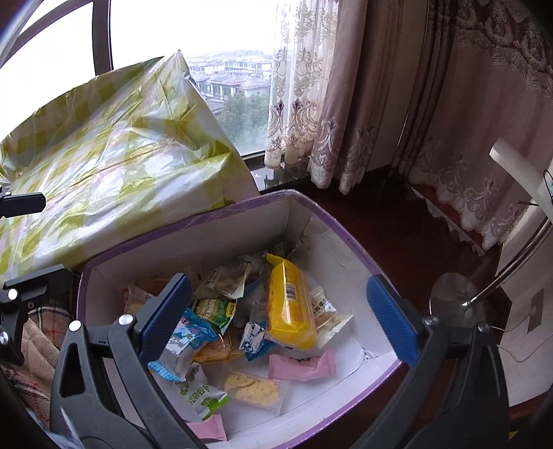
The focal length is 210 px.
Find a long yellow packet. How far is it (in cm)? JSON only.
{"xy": [290, 311], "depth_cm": 21.0}
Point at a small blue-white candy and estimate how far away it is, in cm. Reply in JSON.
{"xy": [252, 336], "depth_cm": 20.5}
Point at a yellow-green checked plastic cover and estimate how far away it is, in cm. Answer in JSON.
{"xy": [121, 155], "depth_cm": 28.4}
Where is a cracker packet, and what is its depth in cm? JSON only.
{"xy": [252, 384], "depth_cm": 18.6}
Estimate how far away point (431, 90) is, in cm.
82.2
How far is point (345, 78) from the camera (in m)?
0.657
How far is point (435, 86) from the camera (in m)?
0.786
